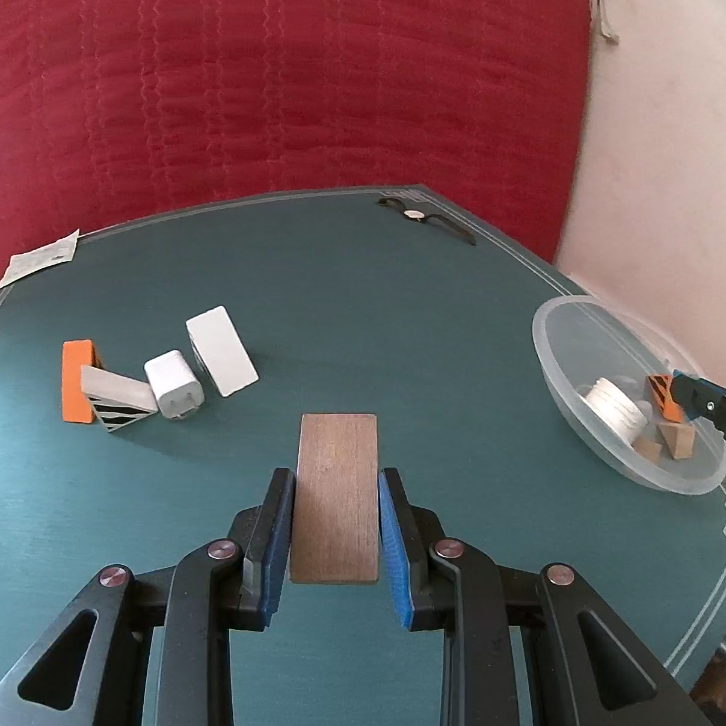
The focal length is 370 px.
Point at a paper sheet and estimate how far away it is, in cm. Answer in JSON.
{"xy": [61, 251], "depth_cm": 42.3}
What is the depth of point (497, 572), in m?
0.07
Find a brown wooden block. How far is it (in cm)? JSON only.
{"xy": [335, 503], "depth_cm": 11.1}
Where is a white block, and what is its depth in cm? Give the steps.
Location: (215, 343)
Opposite edges: (200, 361), (241, 341)
Span in pixels = sqrt((241 - 200)**2 + (361 - 341)**2) = 46 px
True span ~ 3.2 cm
Depth = focal length * true span / span in pixels = 370 * 3.2 / 46 = 25.7 cm
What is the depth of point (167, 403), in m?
0.22
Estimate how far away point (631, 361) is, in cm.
29.8
